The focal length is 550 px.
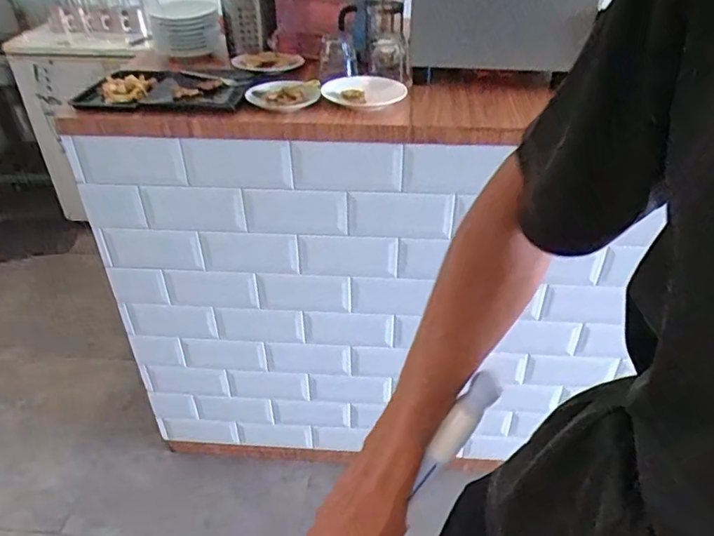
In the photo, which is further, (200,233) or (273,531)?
(273,531)

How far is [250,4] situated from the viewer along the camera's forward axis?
1185 millimetres

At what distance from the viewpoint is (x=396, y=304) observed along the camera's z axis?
1.178 metres

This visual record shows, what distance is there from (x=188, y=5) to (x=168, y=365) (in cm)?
83.2

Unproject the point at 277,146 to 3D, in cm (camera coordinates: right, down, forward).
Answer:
(-13.9, -21.2, 96.3)

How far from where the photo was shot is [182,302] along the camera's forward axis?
123.4 centimetres

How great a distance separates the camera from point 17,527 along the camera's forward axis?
4.486 ft

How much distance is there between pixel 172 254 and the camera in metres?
1.155

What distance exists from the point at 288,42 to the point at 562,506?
3.729 ft

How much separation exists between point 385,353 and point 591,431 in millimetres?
872

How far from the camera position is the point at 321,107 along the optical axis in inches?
38.19

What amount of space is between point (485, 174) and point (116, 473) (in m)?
1.275

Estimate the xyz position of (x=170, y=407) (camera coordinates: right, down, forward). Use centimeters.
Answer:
(-48.7, 36.5, 143.9)

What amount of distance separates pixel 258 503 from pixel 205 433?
22.9 centimetres

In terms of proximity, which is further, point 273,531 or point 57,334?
point 57,334

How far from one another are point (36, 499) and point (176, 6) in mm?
1277

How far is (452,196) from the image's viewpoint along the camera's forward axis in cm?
98.7

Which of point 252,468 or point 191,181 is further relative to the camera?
point 252,468

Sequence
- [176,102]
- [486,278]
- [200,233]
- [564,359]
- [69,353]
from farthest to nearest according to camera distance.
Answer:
[69,353] → [200,233] → [176,102] → [564,359] → [486,278]

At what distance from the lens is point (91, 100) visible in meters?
1.072

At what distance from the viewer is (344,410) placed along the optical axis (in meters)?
1.404

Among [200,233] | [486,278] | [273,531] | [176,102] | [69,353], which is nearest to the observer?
[486,278]

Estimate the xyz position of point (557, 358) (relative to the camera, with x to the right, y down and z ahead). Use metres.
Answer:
(0.189, 0.086, 0.522)
